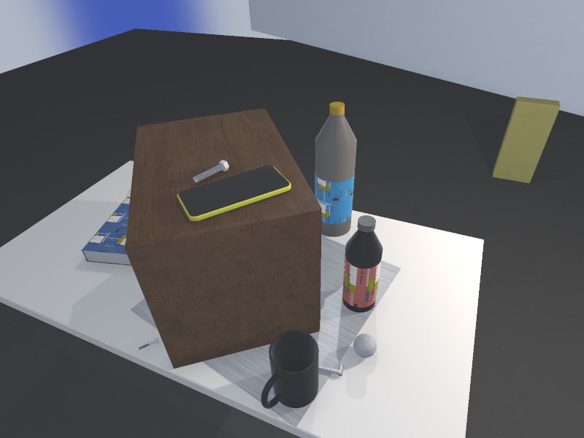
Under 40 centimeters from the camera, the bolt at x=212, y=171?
No
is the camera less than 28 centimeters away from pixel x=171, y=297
No
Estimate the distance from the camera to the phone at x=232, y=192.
Roughly 58.1 centimeters from the viewpoint.
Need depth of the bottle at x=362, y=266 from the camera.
Somewhere near 68.0 centimeters.
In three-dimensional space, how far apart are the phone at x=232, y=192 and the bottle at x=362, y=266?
Just about 26.4 centimeters.
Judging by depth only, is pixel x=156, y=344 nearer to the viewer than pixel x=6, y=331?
Yes
